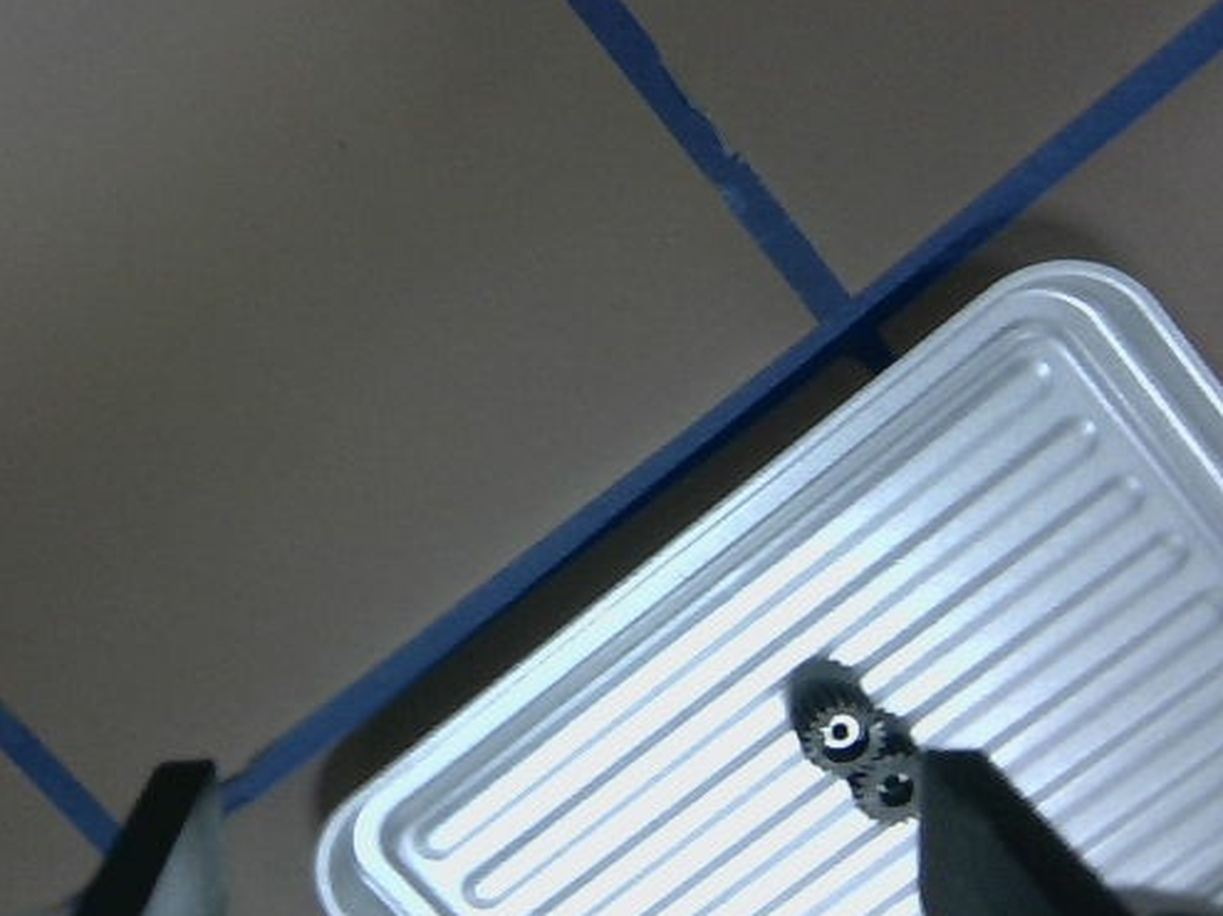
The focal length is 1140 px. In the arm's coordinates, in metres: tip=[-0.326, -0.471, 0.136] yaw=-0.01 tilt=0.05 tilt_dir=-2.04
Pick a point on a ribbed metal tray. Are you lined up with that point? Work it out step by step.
Ribbed metal tray: at (1021, 533)
Spot straight below the gripper: (538, 514)
Error right in the picture ≈ 0.124 m
Error up in the picture ≈ -0.005 m
Picture right, in the arm's axes = (cos(yaw), sin(yaw)) = (cos(-0.01), sin(-0.01)) = (1.000, -0.010)
Picture up, in the arm's axes = (-sin(yaw), cos(yaw)) = (0.010, 1.000)
Move = error right × picture right + error up × picture up = 0.124 × (1.000, -0.010) + (-0.005) × (0.010, 1.000) = (0.124, -0.006) m
Target = tip + move = (-0.326, -0.471) + (0.124, -0.006) = (-0.202, -0.477) m
Distance to move = √(0.124² + (-0.006)²) = 0.124 m
Lined up (within 0.02 m)? 0.124 ≥ 0.02, so no
